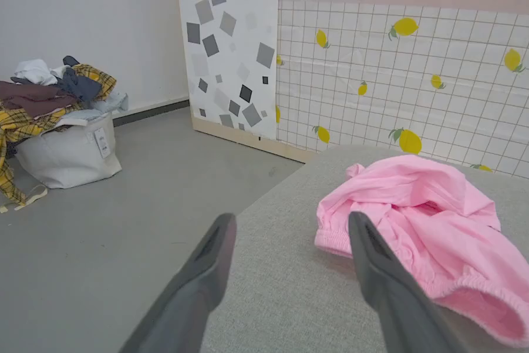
Prompt: How wide is the laundry bag from the gripper's point of view (inches)? Roughly is fine. Digits only.
Response: 9

Prompt: The length of the laundry bag is what (inches)? Roughly is fine. Digits only.
Response: 13

Prompt: From the camera's point of view, which is nearer: the laundry bag or the garment at (476, 259)?
Response: garment

